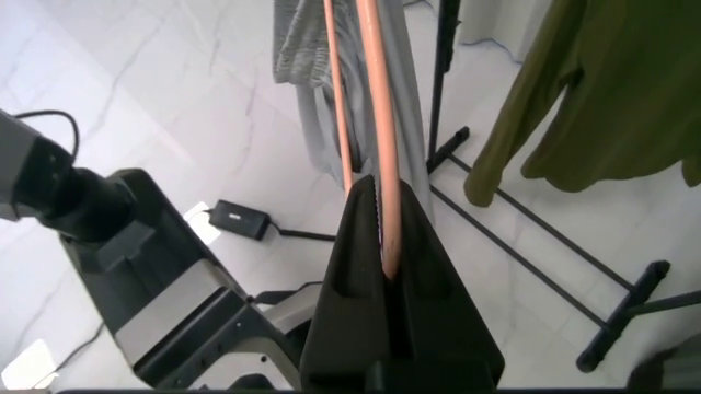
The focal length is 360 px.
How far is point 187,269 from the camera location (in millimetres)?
450

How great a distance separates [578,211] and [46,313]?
71.31 inches

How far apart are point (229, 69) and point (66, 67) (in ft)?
2.939

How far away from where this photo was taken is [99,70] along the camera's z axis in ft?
5.526

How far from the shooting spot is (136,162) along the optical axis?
1.417 metres

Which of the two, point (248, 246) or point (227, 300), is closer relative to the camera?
point (227, 300)

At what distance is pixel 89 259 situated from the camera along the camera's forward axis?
46.4 centimetres

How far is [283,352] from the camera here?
0.414m

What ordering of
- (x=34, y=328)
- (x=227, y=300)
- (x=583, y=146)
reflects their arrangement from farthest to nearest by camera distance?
(x=34, y=328) → (x=583, y=146) → (x=227, y=300)

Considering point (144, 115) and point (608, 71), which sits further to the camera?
point (144, 115)

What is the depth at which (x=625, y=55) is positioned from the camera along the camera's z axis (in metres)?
0.454

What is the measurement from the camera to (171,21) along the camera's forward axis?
1761 mm

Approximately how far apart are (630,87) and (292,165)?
102.3 cm

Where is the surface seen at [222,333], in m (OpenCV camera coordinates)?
(-0.153, 0.168, 0.431)

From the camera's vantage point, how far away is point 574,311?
99.8cm

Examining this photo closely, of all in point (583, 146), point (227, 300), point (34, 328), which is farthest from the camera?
point (34, 328)

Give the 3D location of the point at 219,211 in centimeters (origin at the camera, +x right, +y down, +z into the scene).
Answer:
(-45.1, 5.2, 124.3)

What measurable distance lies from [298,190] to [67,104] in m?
1.246

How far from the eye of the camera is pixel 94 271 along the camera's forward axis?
18.12 inches

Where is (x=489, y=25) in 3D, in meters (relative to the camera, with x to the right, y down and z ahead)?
(0.572, -0.692, 1.408)

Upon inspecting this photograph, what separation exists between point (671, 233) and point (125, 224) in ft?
4.600

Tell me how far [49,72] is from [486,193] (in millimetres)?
2118

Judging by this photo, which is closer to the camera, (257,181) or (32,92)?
(257,181)
